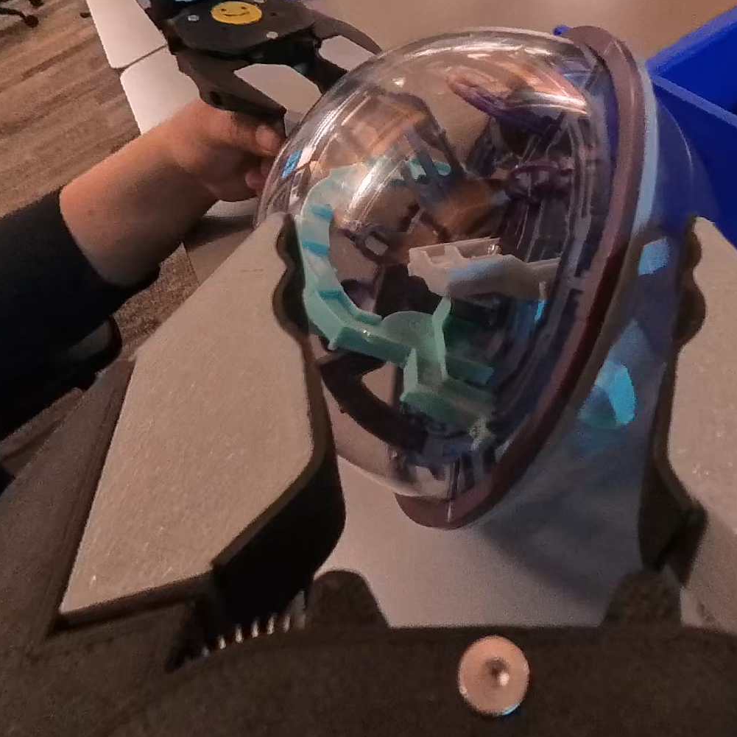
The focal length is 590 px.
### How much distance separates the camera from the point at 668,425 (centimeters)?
about 7.4 centimeters

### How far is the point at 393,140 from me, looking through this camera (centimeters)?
about 15.9 centimeters

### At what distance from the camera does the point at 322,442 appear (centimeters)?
about 8.0 centimeters

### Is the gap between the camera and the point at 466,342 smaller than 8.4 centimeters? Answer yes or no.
no

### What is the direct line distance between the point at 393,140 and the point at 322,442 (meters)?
about 0.108 meters

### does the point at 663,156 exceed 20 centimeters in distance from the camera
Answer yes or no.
no

